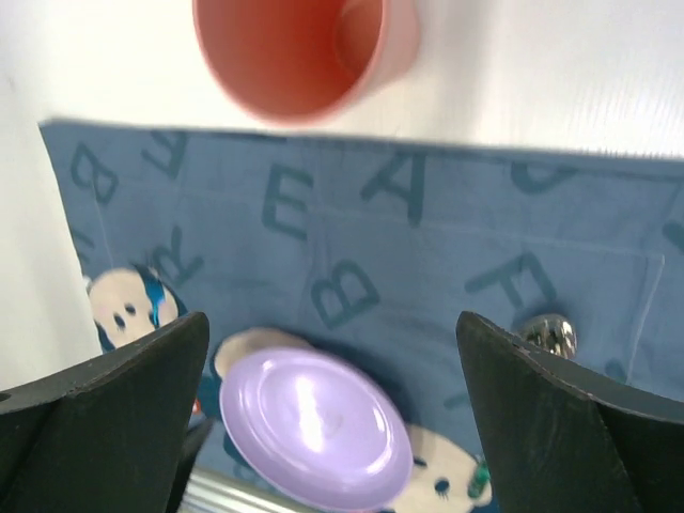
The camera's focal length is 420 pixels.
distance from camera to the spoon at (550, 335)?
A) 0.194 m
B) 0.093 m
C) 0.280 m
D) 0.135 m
C
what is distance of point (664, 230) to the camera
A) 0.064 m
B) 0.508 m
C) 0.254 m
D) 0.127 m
C
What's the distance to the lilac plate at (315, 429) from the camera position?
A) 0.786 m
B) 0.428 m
B
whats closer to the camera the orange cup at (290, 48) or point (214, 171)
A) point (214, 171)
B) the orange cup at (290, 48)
B
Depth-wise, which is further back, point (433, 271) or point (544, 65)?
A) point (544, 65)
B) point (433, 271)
B
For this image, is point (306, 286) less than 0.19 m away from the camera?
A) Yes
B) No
B
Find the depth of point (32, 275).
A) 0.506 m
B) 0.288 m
A
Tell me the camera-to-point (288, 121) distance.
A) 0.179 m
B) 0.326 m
A
